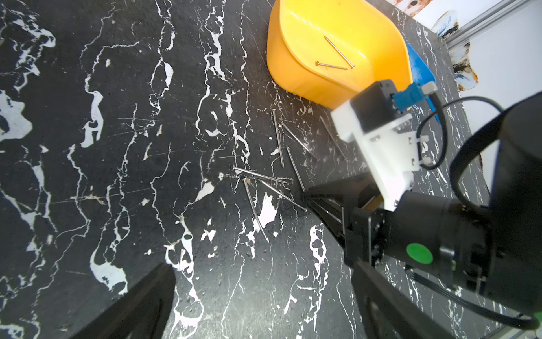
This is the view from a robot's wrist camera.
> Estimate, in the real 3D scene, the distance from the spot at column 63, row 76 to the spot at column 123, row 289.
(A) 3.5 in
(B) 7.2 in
B
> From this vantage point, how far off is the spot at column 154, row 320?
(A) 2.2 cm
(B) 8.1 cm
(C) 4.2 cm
B
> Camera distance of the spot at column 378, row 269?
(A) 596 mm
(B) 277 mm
B
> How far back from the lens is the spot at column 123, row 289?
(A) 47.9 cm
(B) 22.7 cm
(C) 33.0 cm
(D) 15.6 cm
D
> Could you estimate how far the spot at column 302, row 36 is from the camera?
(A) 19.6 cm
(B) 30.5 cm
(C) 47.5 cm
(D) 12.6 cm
B
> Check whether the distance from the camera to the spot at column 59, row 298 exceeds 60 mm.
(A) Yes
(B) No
A
